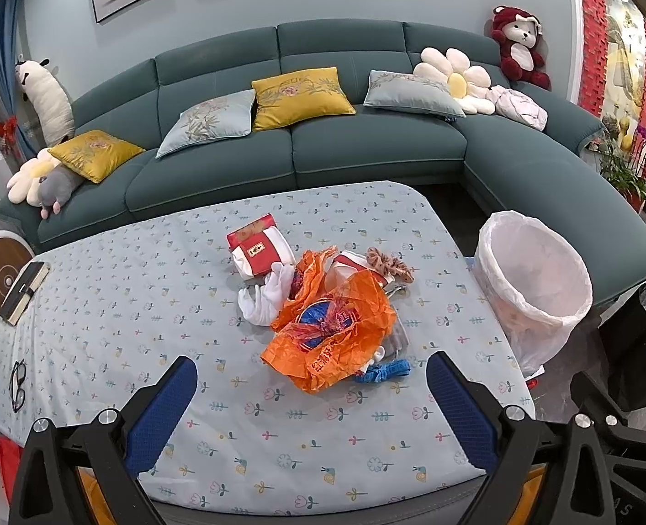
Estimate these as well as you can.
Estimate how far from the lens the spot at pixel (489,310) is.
Roughly 14.0 inches
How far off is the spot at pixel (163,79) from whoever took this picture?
Roughly 45.3 inches
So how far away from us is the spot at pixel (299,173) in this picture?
Roughly 38.2 inches
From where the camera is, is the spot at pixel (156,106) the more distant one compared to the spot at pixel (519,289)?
Yep
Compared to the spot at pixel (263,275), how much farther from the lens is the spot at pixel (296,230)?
Roughly 3.0 inches
